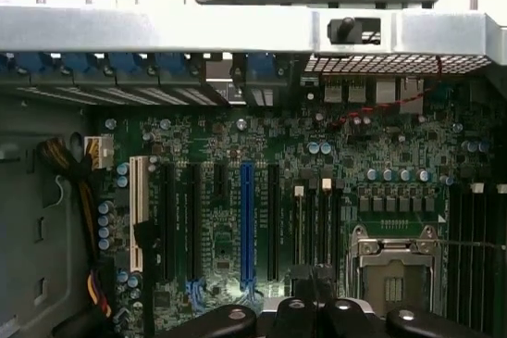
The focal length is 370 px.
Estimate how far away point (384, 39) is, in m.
0.135
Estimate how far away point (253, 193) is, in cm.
28.2
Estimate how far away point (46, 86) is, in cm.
17.8
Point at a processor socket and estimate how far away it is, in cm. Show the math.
Position in the image: (393, 273)
Edge pixels: (347, 270), (440, 270)
Apparent size = 440 - 347 = 93 px
Actual size ≈ 7.5 cm
Distance = focal length * actual size / apparent size = 370 * 7.5 / 93 = 29.8 cm
